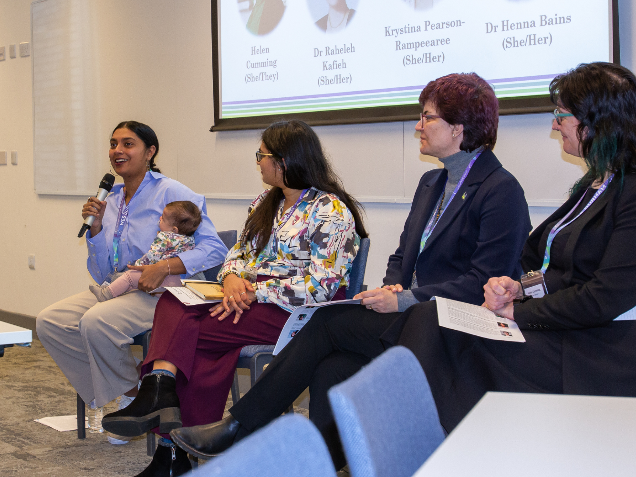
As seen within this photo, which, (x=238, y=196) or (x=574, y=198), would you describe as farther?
(x=238, y=196)

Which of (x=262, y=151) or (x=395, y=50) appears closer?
(x=262, y=151)

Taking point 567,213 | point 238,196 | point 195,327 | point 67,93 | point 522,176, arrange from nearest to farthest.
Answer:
point 567,213 < point 195,327 < point 522,176 < point 238,196 < point 67,93

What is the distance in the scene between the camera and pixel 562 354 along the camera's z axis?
1.65m

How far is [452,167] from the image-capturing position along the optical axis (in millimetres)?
2331

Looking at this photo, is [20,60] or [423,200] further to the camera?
[20,60]

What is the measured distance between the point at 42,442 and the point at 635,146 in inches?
99.8

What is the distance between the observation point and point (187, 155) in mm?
3893

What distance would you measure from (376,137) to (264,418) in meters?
1.64

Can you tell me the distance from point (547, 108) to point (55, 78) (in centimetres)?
360

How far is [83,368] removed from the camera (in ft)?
8.90

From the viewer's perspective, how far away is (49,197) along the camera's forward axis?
4.81 meters

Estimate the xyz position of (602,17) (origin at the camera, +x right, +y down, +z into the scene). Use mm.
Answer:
(1102, -857, 2449)

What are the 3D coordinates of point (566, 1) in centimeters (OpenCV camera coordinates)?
(100, -95, 254)

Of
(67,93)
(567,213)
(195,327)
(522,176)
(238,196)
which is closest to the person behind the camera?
(567,213)

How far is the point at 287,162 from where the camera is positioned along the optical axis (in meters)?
2.47

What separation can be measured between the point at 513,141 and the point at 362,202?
81 cm

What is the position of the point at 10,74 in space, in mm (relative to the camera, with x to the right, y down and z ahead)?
(-2485, -1323, 5036)

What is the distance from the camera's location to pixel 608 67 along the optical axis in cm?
180

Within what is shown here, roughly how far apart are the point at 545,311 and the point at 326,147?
180 centimetres

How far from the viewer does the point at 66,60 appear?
4.55 m

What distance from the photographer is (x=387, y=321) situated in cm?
198

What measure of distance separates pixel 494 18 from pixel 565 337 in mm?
1577
